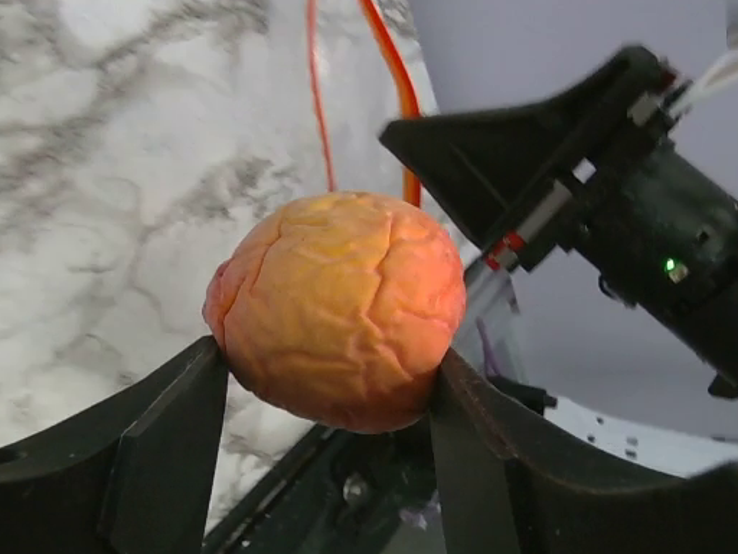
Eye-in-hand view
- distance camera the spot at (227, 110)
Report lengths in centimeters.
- about 42.1 cm
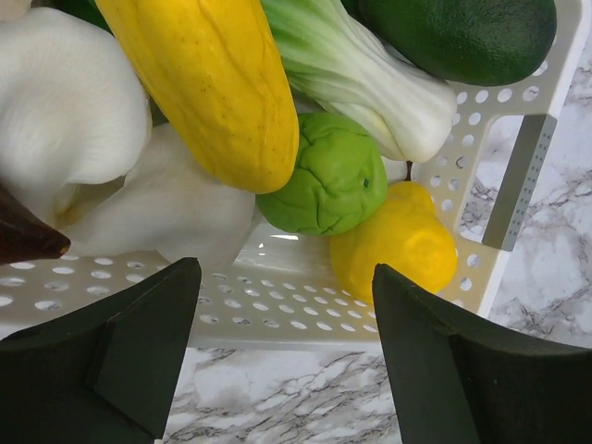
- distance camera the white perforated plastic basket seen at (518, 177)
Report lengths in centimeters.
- about 20.9 cm
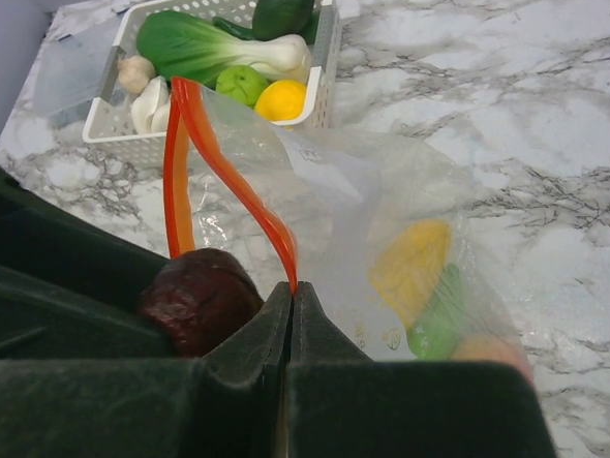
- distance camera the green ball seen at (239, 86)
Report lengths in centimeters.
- about 45.0 cm
